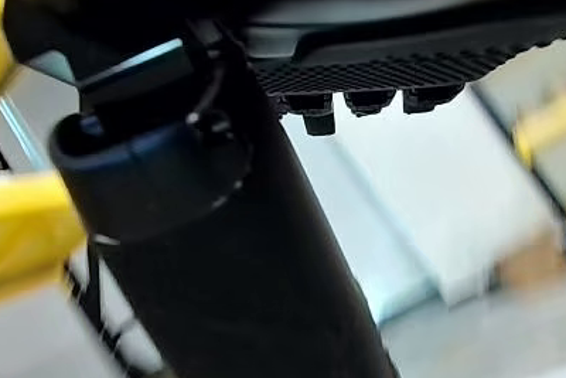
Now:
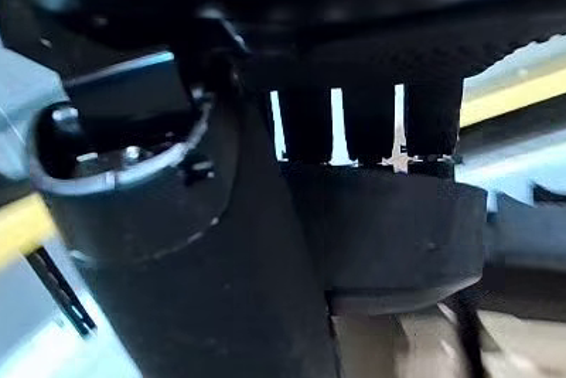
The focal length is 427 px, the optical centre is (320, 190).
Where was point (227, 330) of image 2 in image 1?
on the gripper
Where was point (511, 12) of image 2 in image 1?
on the gripper
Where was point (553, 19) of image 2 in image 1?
on the gripper
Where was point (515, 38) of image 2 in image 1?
on the gripper
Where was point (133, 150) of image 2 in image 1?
moved
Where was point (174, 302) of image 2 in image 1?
on the gripper
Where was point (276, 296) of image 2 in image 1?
moved
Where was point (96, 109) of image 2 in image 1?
on the gripper
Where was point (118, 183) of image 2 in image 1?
moved
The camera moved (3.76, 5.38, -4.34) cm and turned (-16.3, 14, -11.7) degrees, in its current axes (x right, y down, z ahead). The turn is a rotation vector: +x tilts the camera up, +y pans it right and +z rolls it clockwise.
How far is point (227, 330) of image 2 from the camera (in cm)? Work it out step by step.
Match in image 1: it moves with the camera, so can't triangulate
Estimated depth ≈ 8.4 cm
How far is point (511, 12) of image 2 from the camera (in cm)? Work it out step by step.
Match in image 1: it moves with the camera, so can't triangulate
Estimated depth ≈ 6.8 cm
